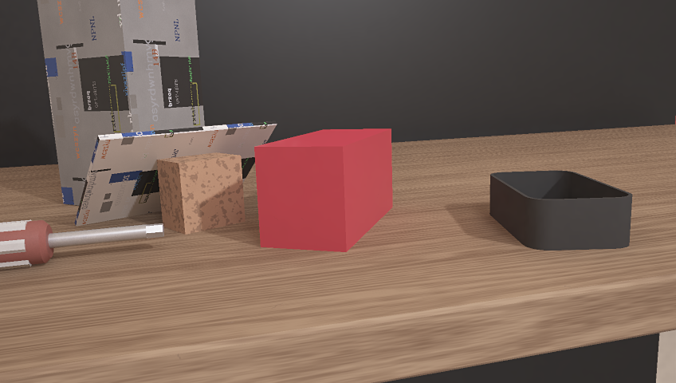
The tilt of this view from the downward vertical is 79°.
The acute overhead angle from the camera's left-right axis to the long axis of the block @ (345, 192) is 72°.
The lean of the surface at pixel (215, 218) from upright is 0°.
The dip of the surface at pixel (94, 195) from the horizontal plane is 43°.
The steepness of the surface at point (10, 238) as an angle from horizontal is 53°.
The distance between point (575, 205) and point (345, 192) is 12.9 centimeters.
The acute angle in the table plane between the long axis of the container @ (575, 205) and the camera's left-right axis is 89°.
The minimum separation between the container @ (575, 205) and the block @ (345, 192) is 7.5 centimeters.
